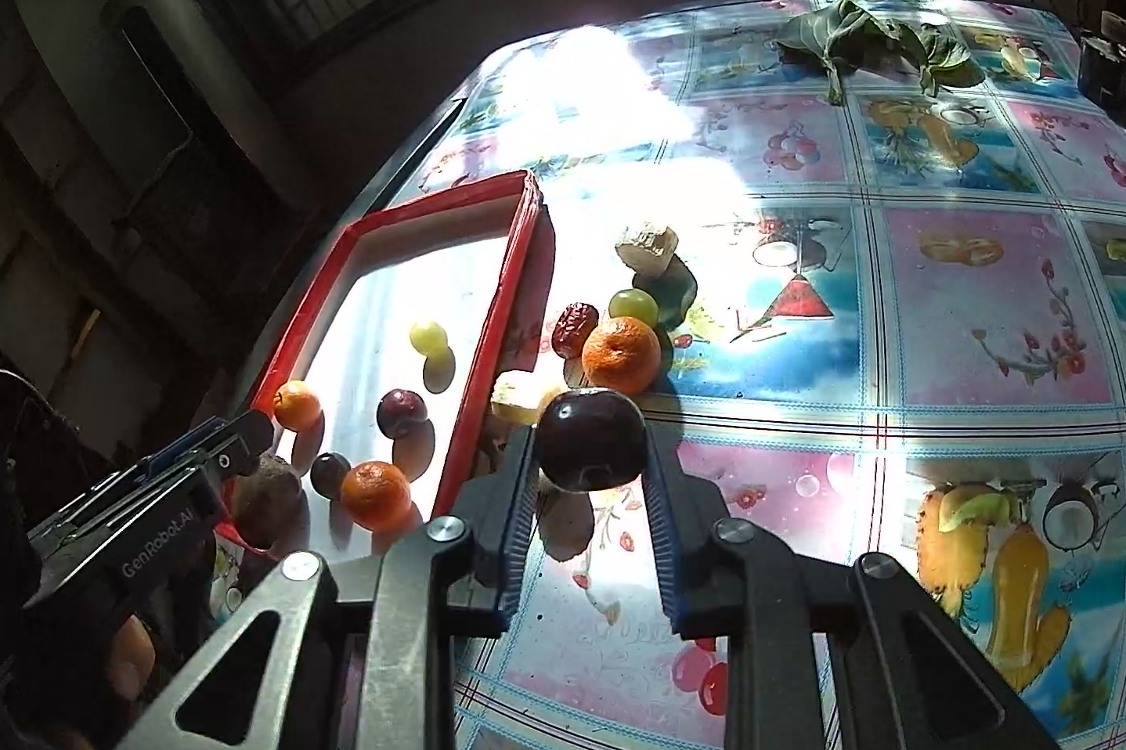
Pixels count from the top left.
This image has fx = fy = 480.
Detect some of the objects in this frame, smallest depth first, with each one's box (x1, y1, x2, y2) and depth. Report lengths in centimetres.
brown round fruit: [340, 461, 412, 532]; 20.2 cm
brown round fruit: [582, 316, 661, 395]; 20.7 cm
green grape: [608, 288, 659, 328]; 23.6 cm
brown round fruit: [550, 302, 599, 359]; 24.3 cm
brown round fruit: [272, 380, 322, 432]; 27.5 cm
green grape: [409, 321, 449, 357]; 27.7 cm
red tray: [251, 171, 543, 516]; 34.8 cm

